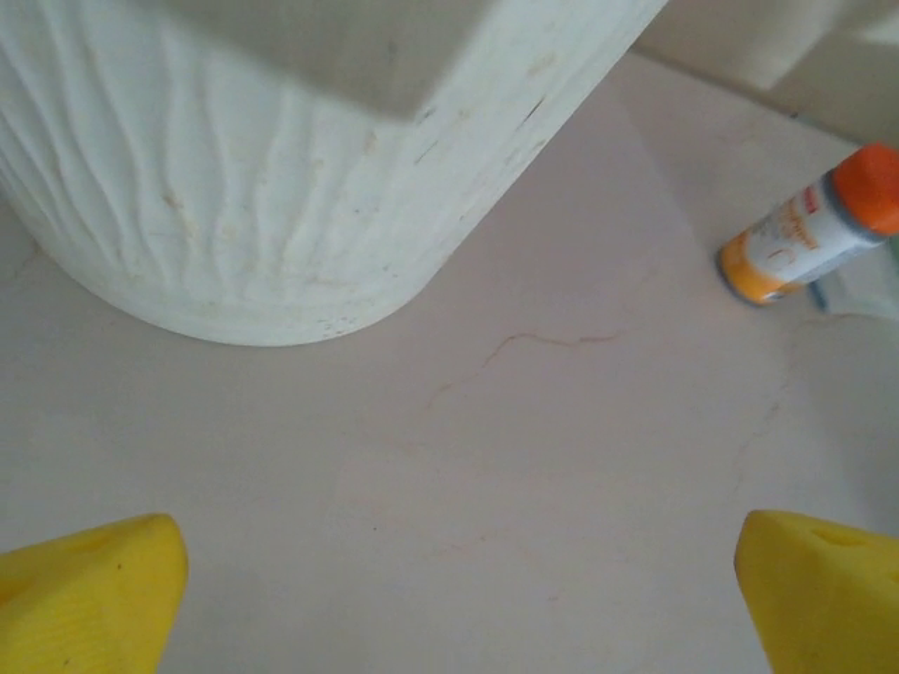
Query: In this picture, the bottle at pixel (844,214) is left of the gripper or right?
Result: right
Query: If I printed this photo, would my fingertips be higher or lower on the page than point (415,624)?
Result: higher
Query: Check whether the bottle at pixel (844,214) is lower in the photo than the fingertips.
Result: no
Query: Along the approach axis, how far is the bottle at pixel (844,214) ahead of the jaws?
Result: approximately 23.9cm
